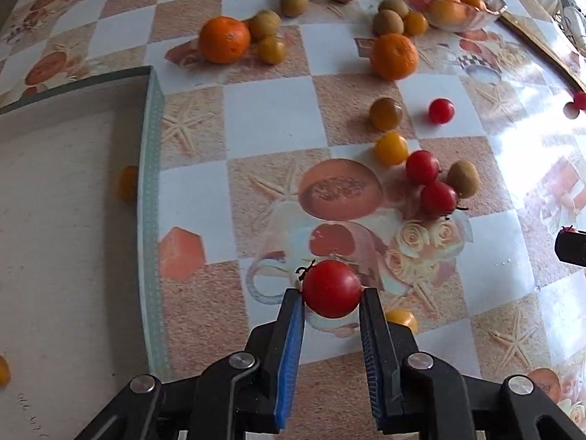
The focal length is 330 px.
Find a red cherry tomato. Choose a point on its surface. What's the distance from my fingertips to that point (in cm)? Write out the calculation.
Where the fingertips would meet: pixel (331, 299), depth: about 13.1 cm
Red cherry tomato: pixel (331, 288), depth: about 11.3 cm
Forward = object depth - fingertip depth = 11.3 - 13.1 = -1.8 cm
Right of the fingertips: about 0.0 cm
Down from the fingertips: about -0.9 cm
Total distance = sqrt(forward^2 + right^2 + down^2) = sqrt((-1.8)^2 + 0.0^2 + (-0.9)^2) = 2.0 cm
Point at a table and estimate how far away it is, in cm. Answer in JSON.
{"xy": [275, 115], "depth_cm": 21.2}
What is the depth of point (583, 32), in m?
0.982
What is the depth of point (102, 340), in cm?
14.3
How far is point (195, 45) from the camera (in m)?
0.224
